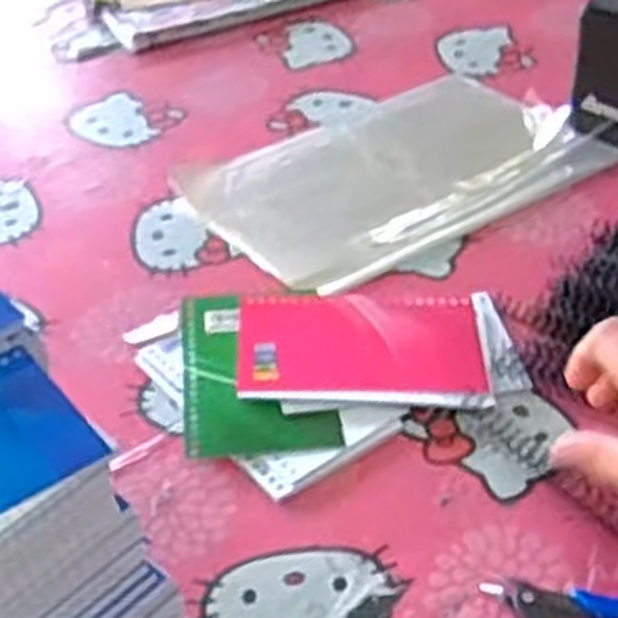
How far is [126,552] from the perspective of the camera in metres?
0.44

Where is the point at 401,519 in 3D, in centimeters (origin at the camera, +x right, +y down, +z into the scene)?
(4.3, 9.9, 51.2)

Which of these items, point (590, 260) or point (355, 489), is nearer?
point (355, 489)

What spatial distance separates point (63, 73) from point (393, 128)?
0.28 m

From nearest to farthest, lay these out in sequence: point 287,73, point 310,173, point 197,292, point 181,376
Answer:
point 181,376 < point 197,292 < point 310,173 < point 287,73

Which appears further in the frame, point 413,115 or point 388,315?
point 413,115

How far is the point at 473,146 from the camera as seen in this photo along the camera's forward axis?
0.75m

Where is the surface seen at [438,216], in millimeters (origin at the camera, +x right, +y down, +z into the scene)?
(80, -57, 695)

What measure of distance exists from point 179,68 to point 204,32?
0.07 meters

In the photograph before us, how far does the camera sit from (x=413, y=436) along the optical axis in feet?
1.81

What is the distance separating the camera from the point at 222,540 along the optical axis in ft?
1.65

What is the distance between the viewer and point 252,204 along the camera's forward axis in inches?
28.30

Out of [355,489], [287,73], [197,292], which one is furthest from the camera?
[287,73]

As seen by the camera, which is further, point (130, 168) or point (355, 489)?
point (130, 168)

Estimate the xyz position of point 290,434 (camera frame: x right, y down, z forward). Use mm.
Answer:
(-9, 63, 543)

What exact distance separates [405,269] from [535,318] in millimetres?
90

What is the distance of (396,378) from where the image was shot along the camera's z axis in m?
0.57

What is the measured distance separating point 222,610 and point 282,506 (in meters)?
0.06

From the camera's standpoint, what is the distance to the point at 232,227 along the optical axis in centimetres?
69.8

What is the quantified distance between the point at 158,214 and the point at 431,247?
0.18 meters

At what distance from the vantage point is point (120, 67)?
877 mm

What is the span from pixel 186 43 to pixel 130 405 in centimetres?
42.9

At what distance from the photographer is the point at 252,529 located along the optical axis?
0.51m
